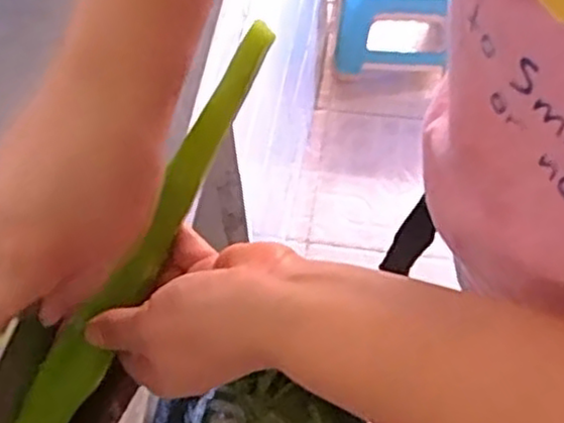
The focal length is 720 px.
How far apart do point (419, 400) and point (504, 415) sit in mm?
30

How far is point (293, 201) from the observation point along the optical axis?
51.83 inches

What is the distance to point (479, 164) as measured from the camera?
0.318 meters

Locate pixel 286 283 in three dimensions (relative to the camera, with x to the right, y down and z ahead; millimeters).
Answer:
(2, 30, 310)

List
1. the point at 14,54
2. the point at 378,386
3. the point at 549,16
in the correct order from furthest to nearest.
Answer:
the point at 14,54 → the point at 378,386 → the point at 549,16

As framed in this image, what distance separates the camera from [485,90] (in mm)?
282

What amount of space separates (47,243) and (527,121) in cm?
19.4

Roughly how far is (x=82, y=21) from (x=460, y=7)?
0.158m

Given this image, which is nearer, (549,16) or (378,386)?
(549,16)

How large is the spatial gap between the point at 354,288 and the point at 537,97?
10.9cm

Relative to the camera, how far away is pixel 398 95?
1.404m

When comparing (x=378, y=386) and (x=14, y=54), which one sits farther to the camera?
(x=14, y=54)

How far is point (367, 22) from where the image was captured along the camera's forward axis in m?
1.300

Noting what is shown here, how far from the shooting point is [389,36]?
1.541 m

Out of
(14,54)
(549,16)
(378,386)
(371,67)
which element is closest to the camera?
(549,16)

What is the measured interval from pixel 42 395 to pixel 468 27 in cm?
26.9

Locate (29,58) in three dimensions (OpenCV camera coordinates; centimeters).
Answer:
(-19.7, -12.0, 55.2)

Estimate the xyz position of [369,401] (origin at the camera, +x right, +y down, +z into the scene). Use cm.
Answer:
(3.3, 7.1, 27.8)

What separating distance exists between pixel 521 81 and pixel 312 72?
118.0 cm

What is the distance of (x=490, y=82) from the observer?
0.899 ft

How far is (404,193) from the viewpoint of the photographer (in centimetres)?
128.9

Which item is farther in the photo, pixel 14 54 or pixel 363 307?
pixel 14 54

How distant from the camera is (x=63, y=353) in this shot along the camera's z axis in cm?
37.1
